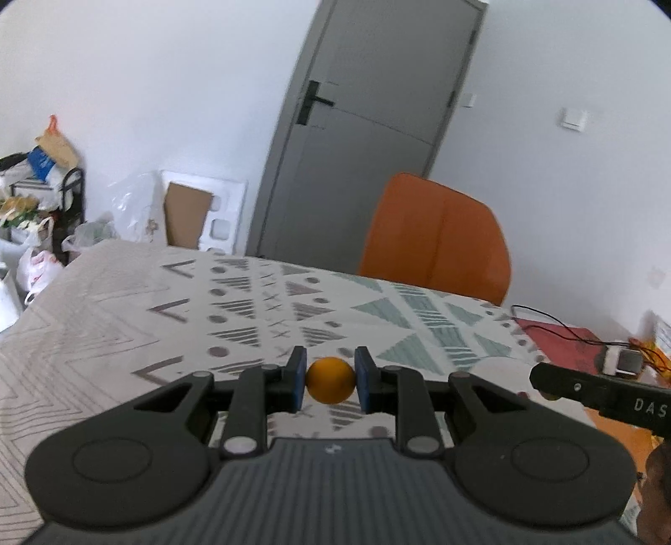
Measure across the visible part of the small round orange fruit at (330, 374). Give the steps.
Physical size: about 2.1 cm
Opposite edges: (330, 356), (330, 404)
Apparent size = 404 - 356 = 48 px
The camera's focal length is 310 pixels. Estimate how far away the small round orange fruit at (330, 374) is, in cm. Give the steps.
Distance from the camera = focal length * physical size / apparent size = 310 * 2.1 / 48 = 13.6 cm
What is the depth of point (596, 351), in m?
0.560
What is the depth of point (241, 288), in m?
0.350
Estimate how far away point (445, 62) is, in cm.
132.8
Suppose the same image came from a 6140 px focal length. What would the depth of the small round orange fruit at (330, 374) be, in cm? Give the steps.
Distance from the camera = focal length * physical size / apparent size = 6140 * 2.1 / 48 = 268.6 cm
